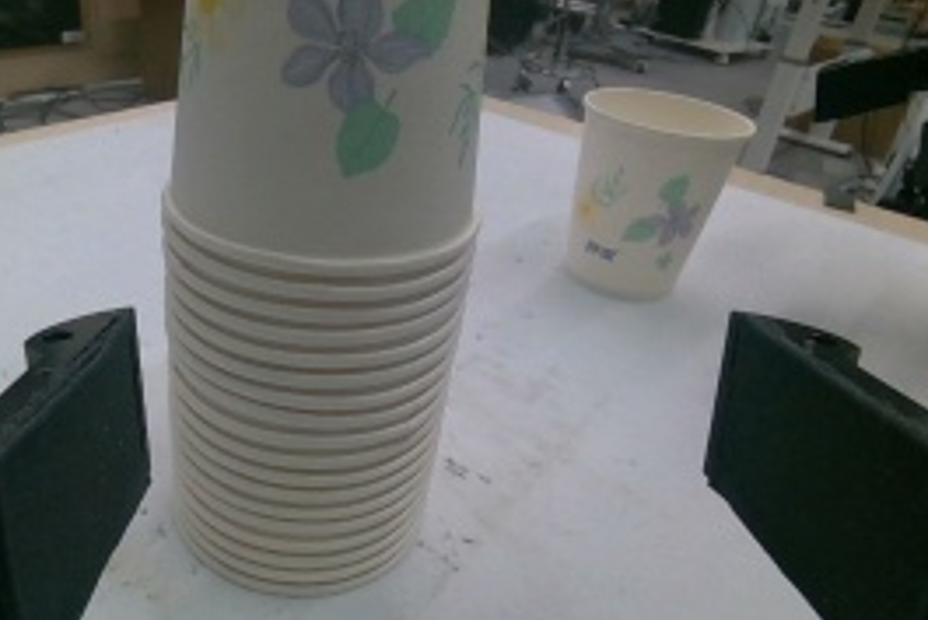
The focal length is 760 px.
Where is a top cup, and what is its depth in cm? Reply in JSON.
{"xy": [330, 57], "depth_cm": 13.2}
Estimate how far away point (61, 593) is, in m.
0.080
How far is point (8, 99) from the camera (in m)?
2.507
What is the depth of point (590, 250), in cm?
35.3
